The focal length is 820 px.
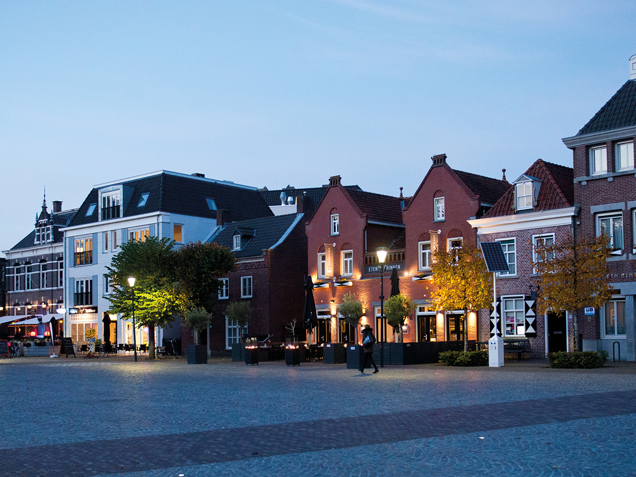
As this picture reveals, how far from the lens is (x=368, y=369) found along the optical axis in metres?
28.1

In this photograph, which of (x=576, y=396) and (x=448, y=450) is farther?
(x=576, y=396)

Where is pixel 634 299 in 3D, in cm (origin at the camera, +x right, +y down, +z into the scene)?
(1219, 236, 3197)

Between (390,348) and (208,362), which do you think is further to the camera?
(208,362)

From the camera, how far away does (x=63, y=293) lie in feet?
210

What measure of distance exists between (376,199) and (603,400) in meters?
33.0

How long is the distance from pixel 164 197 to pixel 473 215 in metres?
25.5

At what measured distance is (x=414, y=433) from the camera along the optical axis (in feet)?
37.1

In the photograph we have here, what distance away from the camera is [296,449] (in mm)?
10239

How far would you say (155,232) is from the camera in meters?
56.5

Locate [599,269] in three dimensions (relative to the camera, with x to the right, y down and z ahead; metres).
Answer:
(9.66, 1.06, 28.41)

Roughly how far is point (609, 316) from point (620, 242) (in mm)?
3023

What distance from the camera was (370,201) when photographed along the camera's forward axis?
4709 centimetres

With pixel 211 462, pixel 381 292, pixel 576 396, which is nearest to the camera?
pixel 211 462

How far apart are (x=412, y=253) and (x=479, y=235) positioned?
4.98 meters

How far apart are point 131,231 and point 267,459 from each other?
50.8 m

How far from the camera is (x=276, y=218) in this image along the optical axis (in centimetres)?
5314

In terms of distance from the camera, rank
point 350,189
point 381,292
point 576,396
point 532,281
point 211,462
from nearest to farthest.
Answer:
point 211,462
point 576,396
point 381,292
point 532,281
point 350,189

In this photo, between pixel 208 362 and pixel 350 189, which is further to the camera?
pixel 350 189

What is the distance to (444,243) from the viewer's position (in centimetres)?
4064

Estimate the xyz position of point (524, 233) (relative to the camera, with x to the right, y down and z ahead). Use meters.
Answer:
(9.03, -0.23, 36.11)

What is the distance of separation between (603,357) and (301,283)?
26103mm

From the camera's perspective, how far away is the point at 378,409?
14.5 metres
